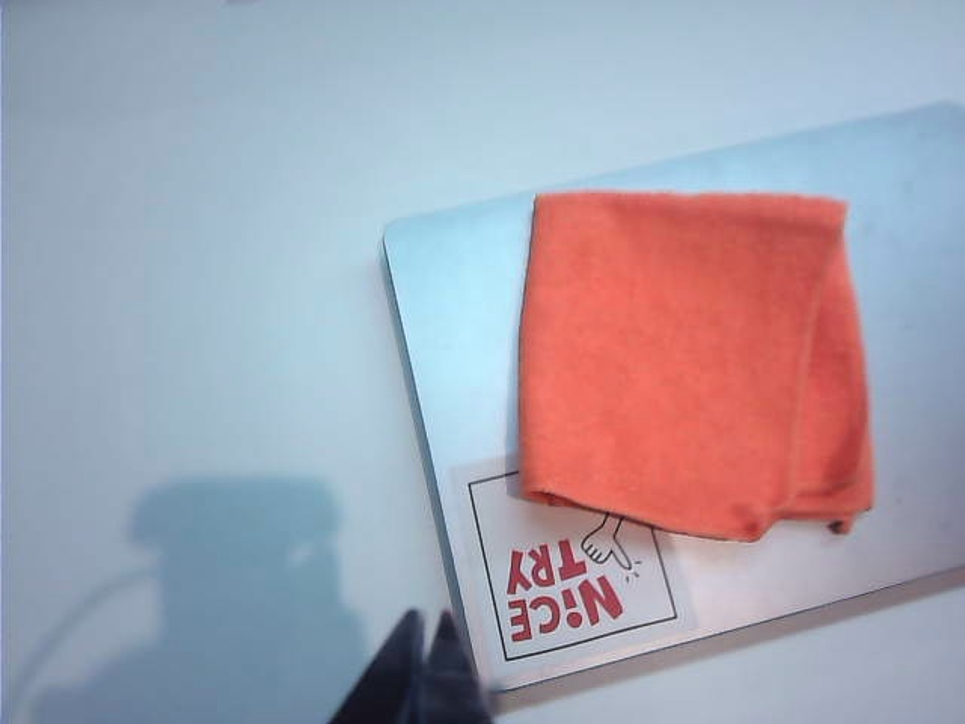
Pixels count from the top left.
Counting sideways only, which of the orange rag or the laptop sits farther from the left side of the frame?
the orange rag

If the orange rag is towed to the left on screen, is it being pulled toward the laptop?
yes

